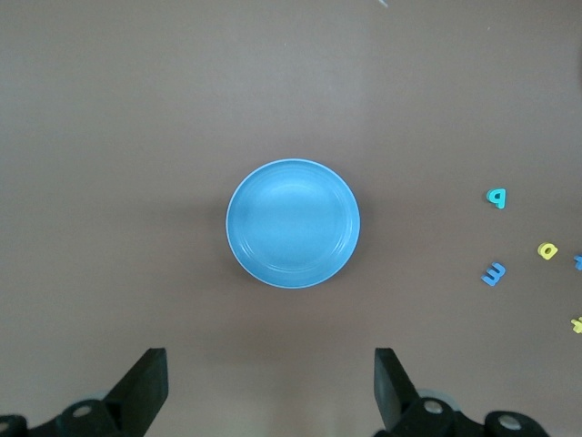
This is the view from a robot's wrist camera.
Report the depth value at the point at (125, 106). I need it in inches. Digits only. 19.6
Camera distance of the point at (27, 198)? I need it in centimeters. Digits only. 52.3
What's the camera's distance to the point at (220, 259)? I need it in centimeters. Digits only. 55.5
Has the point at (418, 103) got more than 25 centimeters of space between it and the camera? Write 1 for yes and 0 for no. 1
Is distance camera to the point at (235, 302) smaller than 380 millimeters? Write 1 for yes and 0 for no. 0
